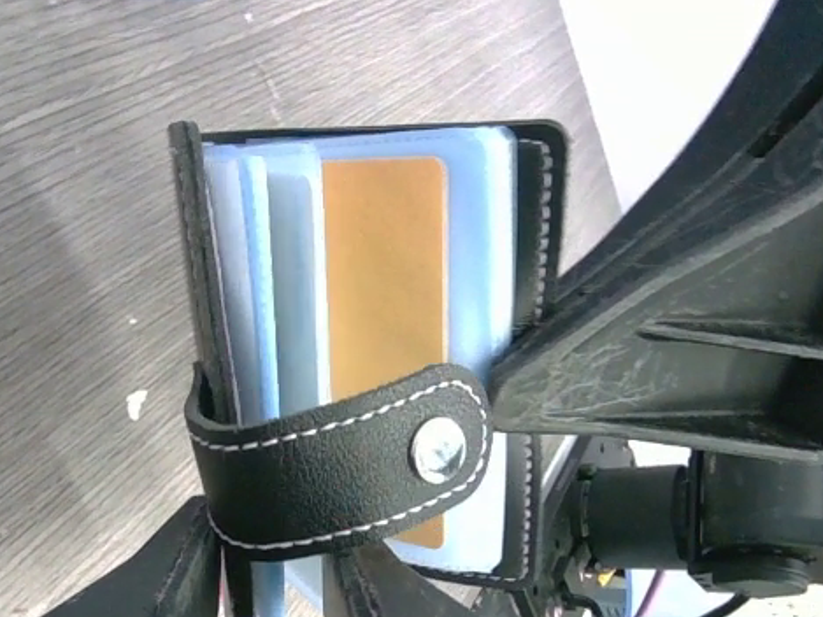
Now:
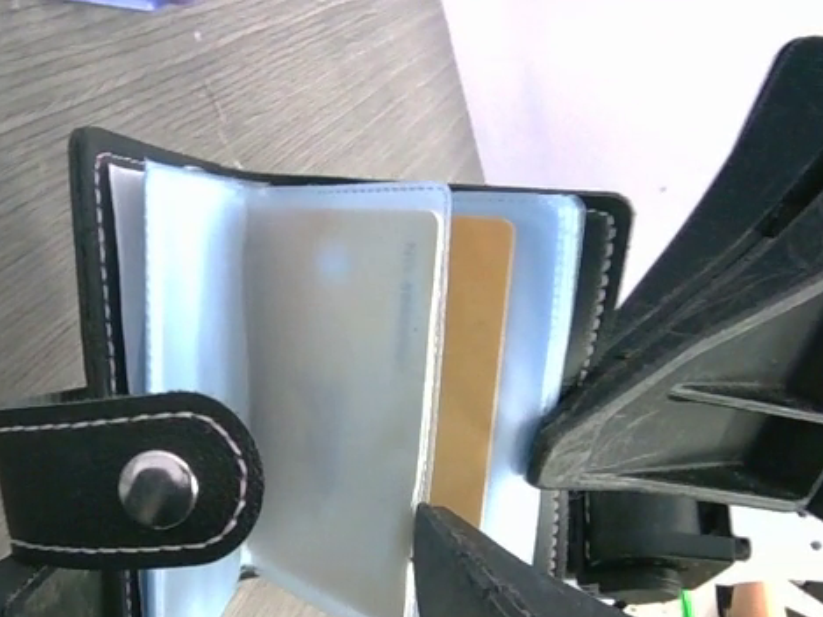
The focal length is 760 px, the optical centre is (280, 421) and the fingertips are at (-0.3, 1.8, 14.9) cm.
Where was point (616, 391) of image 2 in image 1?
[570, 328]
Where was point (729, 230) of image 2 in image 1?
[721, 154]
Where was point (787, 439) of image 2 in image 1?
[811, 383]
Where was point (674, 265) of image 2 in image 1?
[660, 196]
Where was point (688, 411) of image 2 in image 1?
[672, 351]
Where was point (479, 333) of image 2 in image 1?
[421, 277]
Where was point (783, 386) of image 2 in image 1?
[803, 324]
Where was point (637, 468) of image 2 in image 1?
[616, 414]
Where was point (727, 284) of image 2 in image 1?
[704, 210]
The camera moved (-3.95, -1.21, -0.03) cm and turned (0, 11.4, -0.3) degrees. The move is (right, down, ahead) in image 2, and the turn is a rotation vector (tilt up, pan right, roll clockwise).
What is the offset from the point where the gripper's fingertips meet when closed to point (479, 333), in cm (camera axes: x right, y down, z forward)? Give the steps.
In image 1: (421, 277)
Lens distortion: small
With the camera's turn undone = (421, 277) rotated by (0, -11.4, 0.3) degrees = (269, 280)
Parallax in x = 269 − 479 = -210 px
Pixels from centre = 269 − 280 = -11 px
Depth = (focal length × move right − pixels from centre × move ahead) / parallax = (760 × (-3.95) − (-11) × (-0.03)) / (-210) = (-3002 − 0.33) / (-210) = -3002.33 / (-210) = 14.3 cm
Right of the camera = (x − centre x) × depth / focal length = (479 − 280) × 14.3 / 760 = 3.7 cm
Down from the camera = (y − centre y) × depth / focal length = (333 − 421) × 14.3 / 760 = -1.7 cm
Offset = (right, down, depth) − fingertips = (3.7, -1.7, 14.3) − (-0.3, 1.8, 14.9) = (4.0, -3.5, -0.6) cm
Would closing now pinch that exact spot? no
